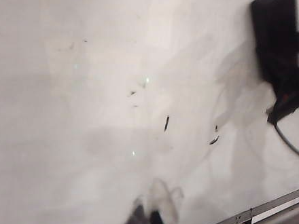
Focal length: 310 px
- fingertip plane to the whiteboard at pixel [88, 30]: 0.19m
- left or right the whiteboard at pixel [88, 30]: left
